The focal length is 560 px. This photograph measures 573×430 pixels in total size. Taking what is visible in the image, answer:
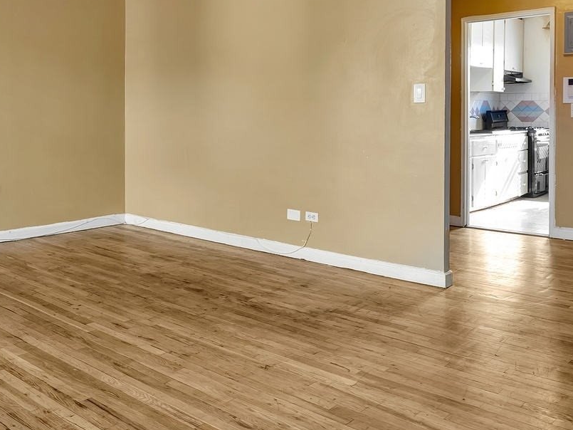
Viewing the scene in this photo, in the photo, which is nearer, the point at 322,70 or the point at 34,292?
the point at 34,292

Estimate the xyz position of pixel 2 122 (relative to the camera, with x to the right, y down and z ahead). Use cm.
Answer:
(-277, -90, 503)

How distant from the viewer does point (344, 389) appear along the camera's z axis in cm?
266

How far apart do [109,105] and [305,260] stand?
287 centimetres

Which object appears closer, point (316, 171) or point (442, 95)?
point (442, 95)

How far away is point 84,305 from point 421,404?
216cm

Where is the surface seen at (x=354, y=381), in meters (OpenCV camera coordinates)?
(0.29, 0.73, 2.75)

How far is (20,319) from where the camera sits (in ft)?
10.9

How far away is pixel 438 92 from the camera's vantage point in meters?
4.01

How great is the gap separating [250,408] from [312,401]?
27 cm

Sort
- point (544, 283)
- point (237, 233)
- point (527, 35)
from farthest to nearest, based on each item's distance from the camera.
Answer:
point (527, 35)
point (237, 233)
point (544, 283)

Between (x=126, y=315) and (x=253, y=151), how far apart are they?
7.13 ft

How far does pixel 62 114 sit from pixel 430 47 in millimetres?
3716

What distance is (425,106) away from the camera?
410 centimetres

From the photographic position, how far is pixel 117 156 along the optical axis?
20.1 ft

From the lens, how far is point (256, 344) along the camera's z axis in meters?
3.12

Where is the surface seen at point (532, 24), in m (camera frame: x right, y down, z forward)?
(3.69, -2.95, 8.58)

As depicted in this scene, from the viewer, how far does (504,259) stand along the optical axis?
5090 mm

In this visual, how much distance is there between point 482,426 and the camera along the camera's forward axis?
7.92ft

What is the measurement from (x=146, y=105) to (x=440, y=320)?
3854 mm

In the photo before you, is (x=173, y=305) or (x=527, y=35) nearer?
(x=173, y=305)

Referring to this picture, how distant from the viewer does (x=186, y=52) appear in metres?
5.46

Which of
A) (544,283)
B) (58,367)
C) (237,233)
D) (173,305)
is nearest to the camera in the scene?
(58,367)
